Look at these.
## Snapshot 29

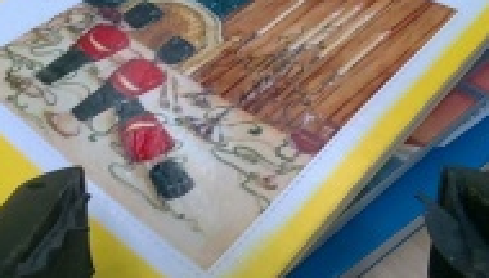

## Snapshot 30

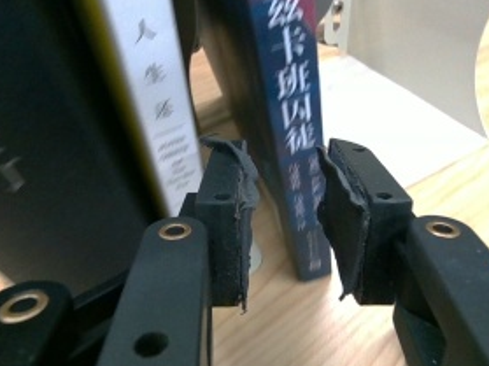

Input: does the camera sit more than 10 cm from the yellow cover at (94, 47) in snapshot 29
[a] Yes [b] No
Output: [a]
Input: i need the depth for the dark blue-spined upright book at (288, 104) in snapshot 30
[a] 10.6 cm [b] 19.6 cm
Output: [a]
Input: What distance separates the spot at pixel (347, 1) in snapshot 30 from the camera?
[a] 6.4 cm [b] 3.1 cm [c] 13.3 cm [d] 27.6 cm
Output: [d]
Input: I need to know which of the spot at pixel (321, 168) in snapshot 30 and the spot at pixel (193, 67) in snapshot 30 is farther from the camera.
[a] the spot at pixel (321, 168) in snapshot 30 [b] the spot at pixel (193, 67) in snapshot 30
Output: [b]
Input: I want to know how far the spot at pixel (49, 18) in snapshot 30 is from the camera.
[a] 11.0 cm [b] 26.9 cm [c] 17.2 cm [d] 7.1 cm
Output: [d]
